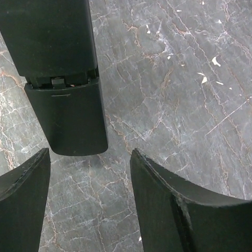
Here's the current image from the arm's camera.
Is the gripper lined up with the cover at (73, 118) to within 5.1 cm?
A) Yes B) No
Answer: A
